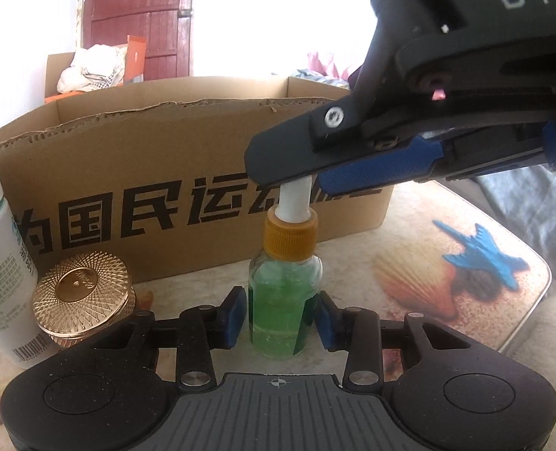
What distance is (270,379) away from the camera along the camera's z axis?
6.1 centimetres

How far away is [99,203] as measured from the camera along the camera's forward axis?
127 millimetres

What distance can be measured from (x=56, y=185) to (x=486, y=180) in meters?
0.475

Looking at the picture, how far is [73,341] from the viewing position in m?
0.090

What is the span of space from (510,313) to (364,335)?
17.6cm

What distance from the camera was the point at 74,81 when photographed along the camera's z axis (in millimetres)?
876

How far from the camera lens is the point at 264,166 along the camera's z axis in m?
0.086

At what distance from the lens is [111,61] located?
94.1 centimetres

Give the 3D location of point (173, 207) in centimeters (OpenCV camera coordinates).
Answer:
(-5.7, -1.0, 14.8)

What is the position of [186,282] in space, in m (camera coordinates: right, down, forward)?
(-0.058, 0.036, 0.173)

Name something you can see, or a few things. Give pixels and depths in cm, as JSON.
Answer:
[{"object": "cardboard box", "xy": [165, 151], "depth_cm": 12.9}, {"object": "green dropper bottle", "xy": [283, 283], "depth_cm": 10.3}, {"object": "gold-lidded jar", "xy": [82, 287], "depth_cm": 10.6}]

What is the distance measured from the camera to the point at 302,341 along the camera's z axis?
129 millimetres

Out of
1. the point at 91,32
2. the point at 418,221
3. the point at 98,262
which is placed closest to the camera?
the point at 98,262

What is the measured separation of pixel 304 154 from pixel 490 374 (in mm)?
80

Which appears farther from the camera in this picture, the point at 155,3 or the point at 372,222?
the point at 155,3

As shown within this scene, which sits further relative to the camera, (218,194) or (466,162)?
(218,194)

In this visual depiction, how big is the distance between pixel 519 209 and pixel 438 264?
0.221 metres

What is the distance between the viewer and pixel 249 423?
0.047 metres
